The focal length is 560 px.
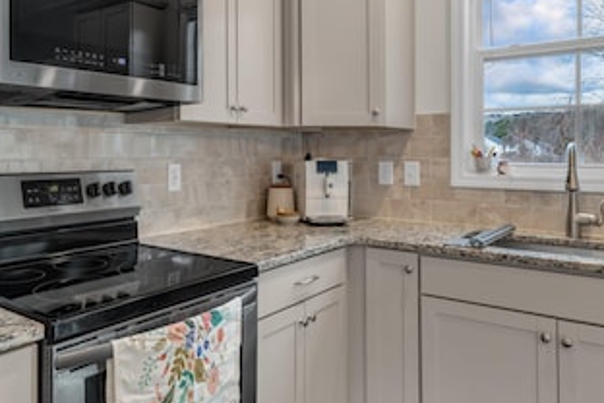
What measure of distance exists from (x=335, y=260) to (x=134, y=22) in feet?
4.12

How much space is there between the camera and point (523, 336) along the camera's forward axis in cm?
216

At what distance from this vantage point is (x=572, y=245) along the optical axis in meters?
2.50

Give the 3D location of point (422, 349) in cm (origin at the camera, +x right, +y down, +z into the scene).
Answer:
(45, 57, 236)

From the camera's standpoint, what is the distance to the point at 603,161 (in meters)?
2.60

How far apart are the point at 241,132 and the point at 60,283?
4.69ft

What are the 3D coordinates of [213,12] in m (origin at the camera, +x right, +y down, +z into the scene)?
(-0.36, -0.76, 2.17)

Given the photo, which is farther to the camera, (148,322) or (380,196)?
(380,196)

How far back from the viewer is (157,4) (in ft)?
5.56

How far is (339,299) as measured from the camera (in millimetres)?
2418

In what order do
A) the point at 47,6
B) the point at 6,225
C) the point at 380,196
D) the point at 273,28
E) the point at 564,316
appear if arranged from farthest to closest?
1. the point at 380,196
2. the point at 273,28
3. the point at 564,316
4. the point at 6,225
5. the point at 47,6

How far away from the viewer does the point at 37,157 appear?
1793mm

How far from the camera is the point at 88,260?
5.85 ft

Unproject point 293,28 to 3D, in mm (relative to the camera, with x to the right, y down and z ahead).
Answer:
(-52, -807, 2560)

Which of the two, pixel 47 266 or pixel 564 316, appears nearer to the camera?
pixel 47 266

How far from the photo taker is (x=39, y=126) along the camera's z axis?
1.79m

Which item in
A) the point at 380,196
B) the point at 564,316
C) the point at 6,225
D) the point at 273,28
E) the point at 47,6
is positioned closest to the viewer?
the point at 47,6

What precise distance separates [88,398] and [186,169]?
1321 mm

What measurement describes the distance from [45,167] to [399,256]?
141 centimetres

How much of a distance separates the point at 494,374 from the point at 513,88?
1.31 meters

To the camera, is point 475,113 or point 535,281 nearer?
point 535,281

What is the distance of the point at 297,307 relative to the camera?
2.12 metres

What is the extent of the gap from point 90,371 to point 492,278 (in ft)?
4.88
